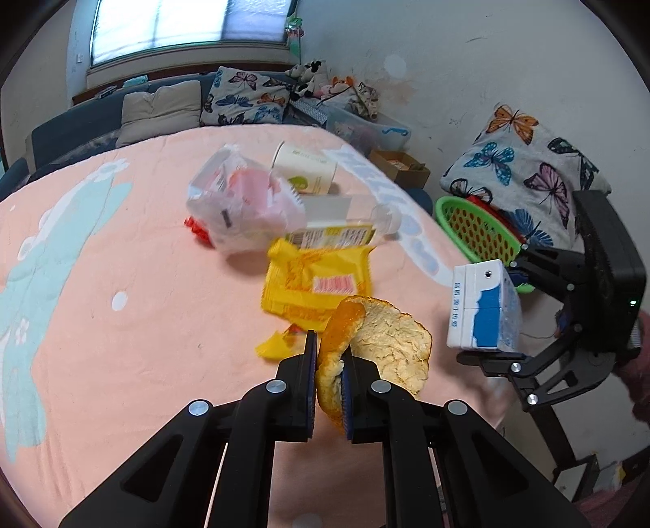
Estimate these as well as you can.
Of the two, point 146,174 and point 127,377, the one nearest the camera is point 127,377.
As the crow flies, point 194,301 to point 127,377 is 94 mm.
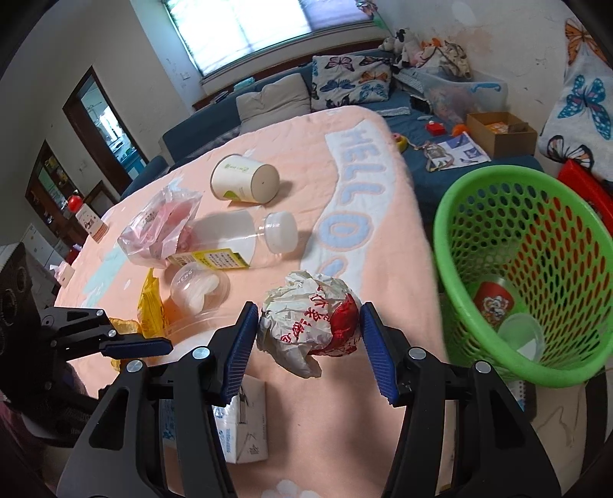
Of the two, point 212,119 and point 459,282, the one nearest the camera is point 459,282.
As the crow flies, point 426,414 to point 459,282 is 141 mm.
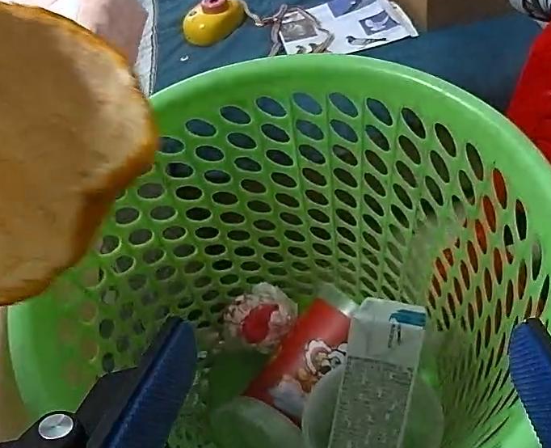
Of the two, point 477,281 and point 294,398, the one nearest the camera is point 477,281.
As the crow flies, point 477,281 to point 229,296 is 197 mm.
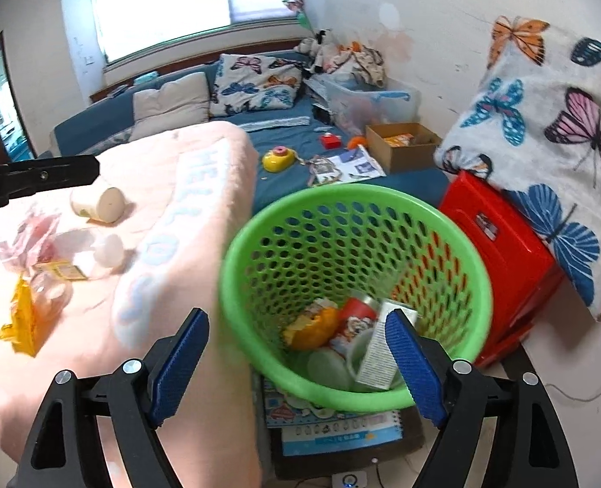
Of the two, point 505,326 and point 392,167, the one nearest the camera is point 505,326.
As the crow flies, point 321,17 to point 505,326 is 2258 mm.
